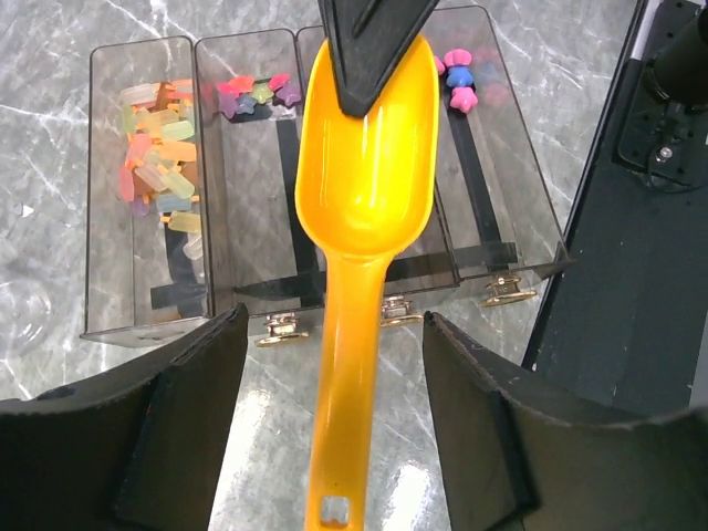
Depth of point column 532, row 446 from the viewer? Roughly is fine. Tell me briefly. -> Seen from the camera, point column 532, row 446 lies at a depth of 6 cm.
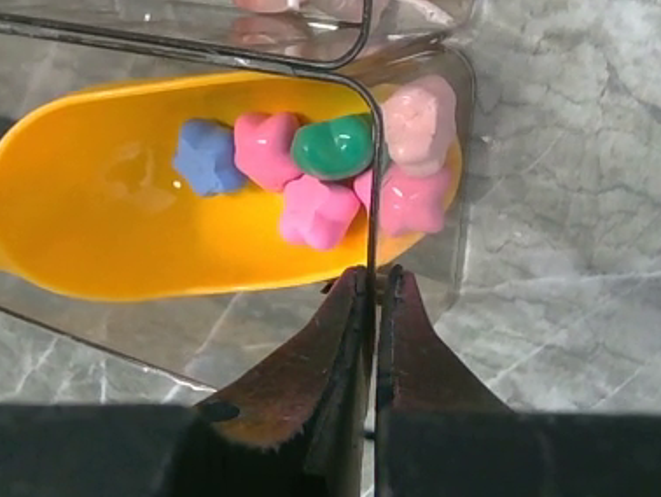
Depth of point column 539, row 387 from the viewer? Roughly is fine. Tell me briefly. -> Seen from the camera, point column 539, row 387 lies at a depth of 19 cm.
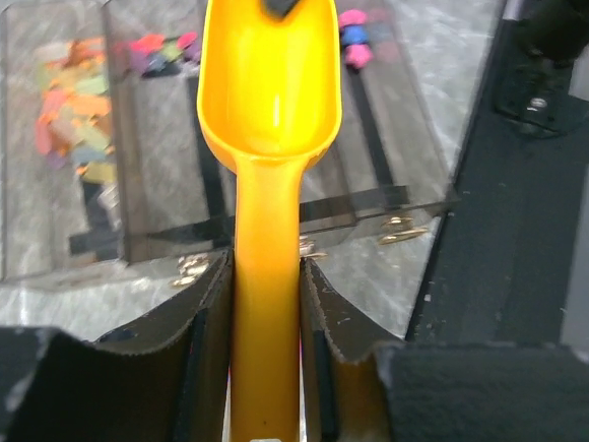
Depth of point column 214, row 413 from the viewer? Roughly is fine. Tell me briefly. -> Seen from the camera, point column 214, row 413 lies at a depth of 11 cm.
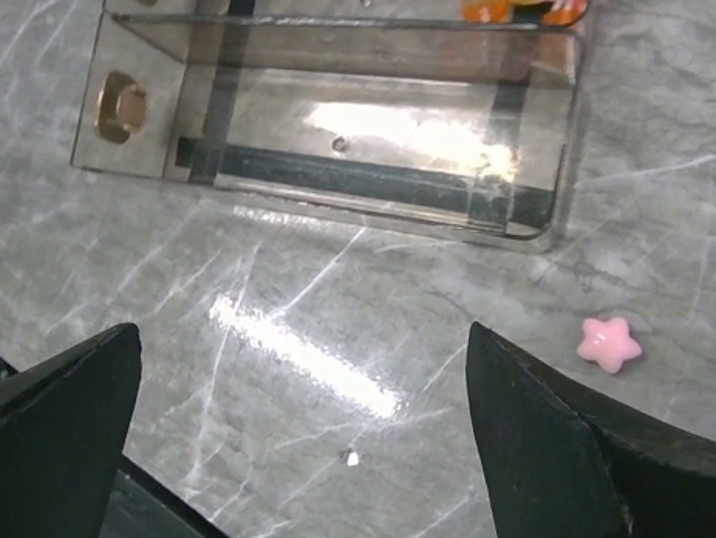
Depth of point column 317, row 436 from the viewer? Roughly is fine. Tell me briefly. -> Seen from the camera, point column 317, row 436 lies at a depth of 31 cm.
